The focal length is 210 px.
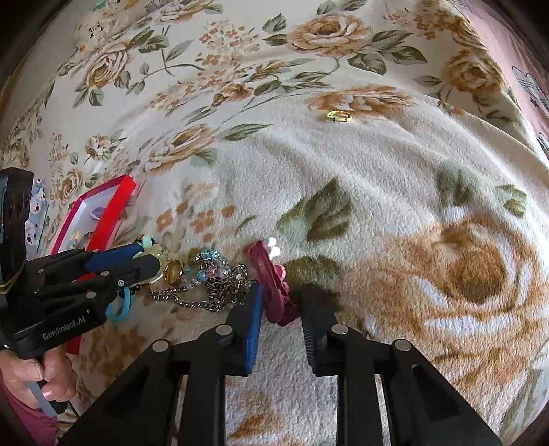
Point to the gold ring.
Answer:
(173, 270)

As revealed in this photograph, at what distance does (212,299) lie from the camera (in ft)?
0.456

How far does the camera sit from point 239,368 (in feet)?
0.213

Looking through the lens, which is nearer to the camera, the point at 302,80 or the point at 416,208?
the point at 416,208

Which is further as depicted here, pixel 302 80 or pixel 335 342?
pixel 302 80

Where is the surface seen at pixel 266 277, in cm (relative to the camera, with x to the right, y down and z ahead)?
(-0.8, 2.6, 12.8)

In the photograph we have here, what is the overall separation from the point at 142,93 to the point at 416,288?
638 mm

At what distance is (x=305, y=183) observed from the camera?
169mm

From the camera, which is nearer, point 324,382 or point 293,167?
point 324,382

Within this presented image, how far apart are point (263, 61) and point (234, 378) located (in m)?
0.538

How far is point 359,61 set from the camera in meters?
0.304

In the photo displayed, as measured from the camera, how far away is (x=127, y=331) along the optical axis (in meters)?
0.139

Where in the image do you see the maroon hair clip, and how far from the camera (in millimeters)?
(275, 288), 122 millimeters

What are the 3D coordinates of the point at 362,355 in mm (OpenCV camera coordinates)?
(29, 43, 62)

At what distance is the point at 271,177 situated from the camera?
0.184 m

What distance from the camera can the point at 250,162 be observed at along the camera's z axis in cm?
20.4

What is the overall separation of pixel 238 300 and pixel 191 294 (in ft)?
0.143

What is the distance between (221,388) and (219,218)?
0.483 ft

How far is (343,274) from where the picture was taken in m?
0.122

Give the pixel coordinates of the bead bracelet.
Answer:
(206, 264)
